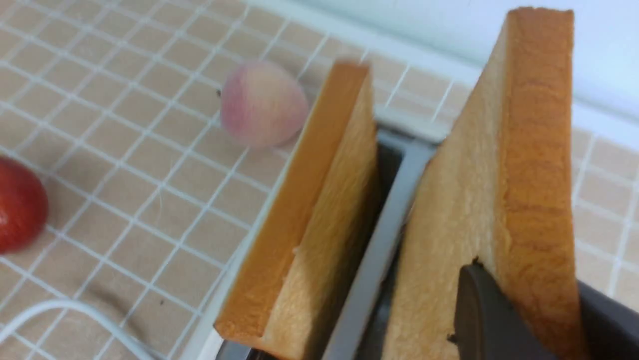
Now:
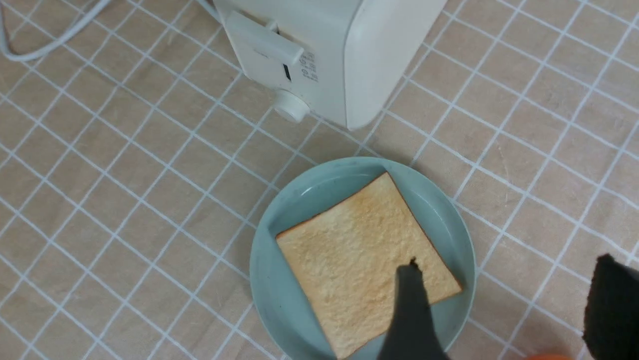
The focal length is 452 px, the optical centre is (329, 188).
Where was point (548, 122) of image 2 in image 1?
out of view
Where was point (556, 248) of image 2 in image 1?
out of view
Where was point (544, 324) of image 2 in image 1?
out of view
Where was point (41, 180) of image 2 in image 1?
out of view
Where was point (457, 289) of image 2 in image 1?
out of view
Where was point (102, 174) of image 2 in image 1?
out of view
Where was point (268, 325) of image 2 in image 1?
out of view
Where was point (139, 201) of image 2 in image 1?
out of view
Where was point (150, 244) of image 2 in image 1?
out of view
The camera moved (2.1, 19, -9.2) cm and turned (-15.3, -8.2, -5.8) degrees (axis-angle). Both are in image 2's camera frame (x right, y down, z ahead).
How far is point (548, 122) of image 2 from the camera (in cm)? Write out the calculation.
Same point in image 1: out of view, so can't triangulate
Depth ≈ 41.8 cm
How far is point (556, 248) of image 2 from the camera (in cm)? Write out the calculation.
Same point in image 1: out of view, so can't triangulate
Depth ≈ 38.7 cm
